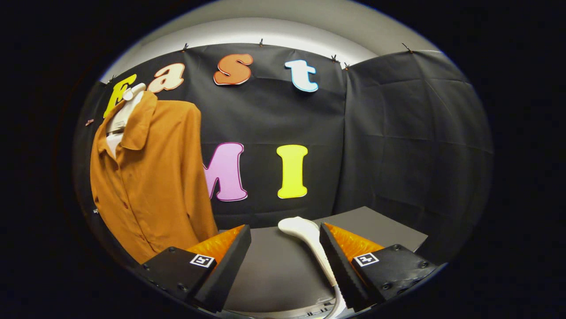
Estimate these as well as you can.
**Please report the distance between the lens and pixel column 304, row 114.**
77.9 centimetres

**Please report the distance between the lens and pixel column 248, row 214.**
73.1 centimetres

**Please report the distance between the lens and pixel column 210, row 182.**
62.7 centimetres

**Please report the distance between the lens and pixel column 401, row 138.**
62.6 centimetres

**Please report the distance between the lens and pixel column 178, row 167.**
21.2 centimetres

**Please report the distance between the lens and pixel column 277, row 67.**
65.7 centimetres

